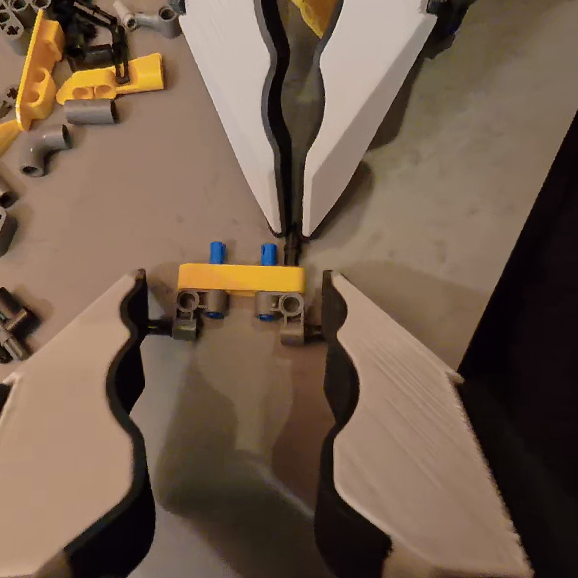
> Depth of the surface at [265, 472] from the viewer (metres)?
0.141 metres
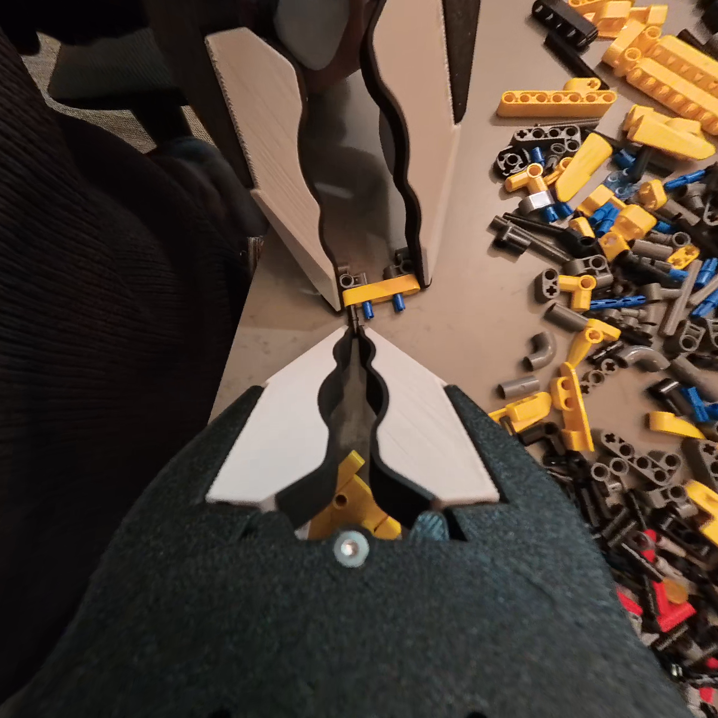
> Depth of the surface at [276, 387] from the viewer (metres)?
0.095 metres
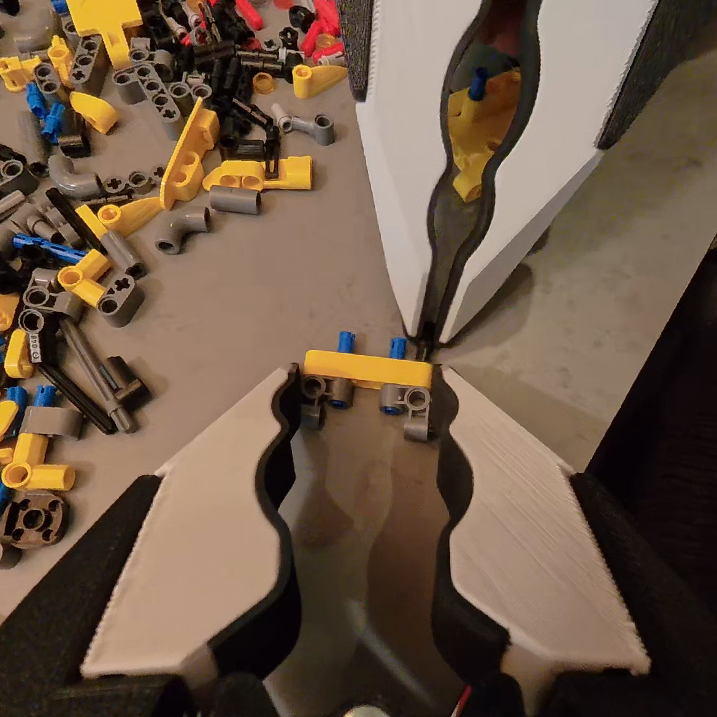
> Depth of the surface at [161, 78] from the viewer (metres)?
0.208 metres
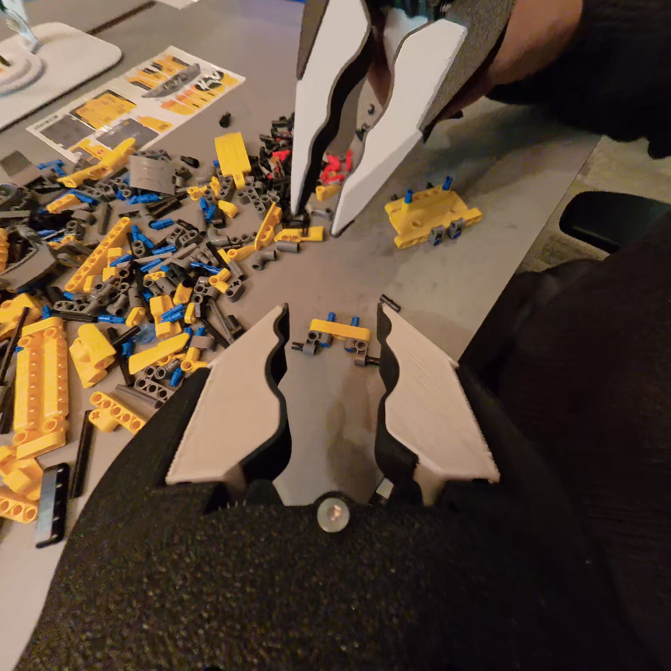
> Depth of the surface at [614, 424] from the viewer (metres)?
0.148 metres
